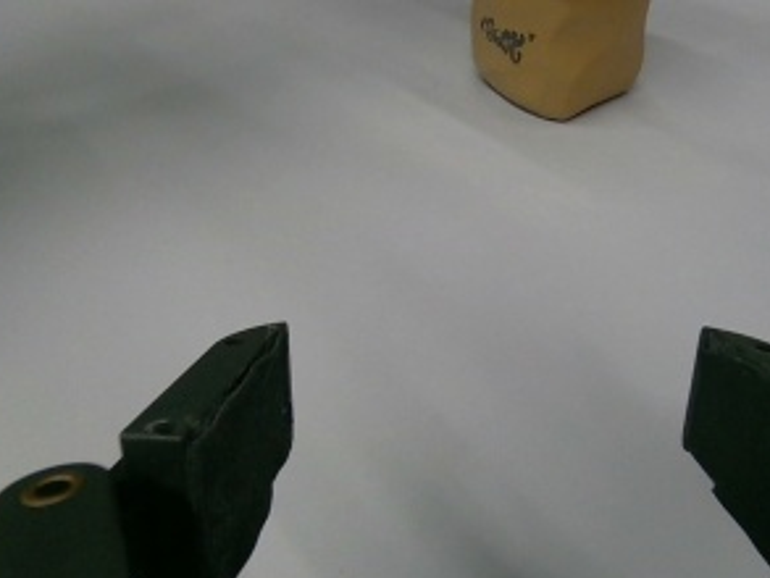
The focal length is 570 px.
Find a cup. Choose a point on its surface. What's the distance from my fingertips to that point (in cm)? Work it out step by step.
Where the fingertips would meet: pixel (478, 348), depth ≈ 11.2 cm
Cup: pixel (561, 51), depth ≈ 24.2 cm
Forward = object depth − fingertip depth = 24.2 − 11.2 = 13.0 cm
Right of the fingertips ≈ 4.6 cm
Down from the fingertips ≈ -11.9 cm
Distance = √(forward² + right² + down²) = √(13.0² + 4.6² + (-11.9)²) = 18.2 cm
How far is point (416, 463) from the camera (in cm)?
16.8
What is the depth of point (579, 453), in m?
0.164
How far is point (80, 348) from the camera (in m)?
0.211
